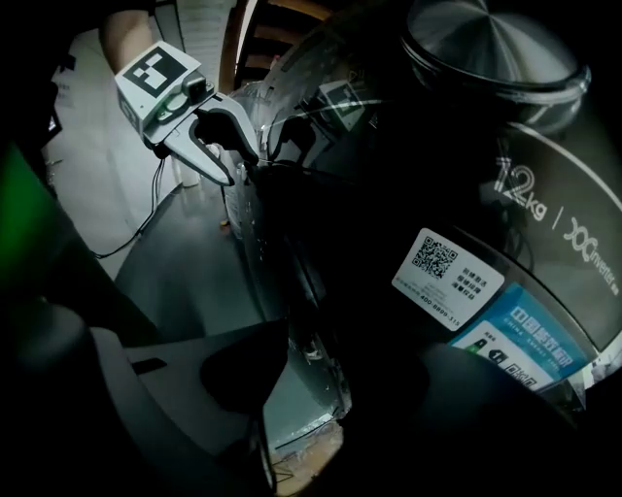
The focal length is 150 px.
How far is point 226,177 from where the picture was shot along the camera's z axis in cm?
15.3

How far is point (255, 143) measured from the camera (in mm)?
165

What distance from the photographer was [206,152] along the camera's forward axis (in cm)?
13.1
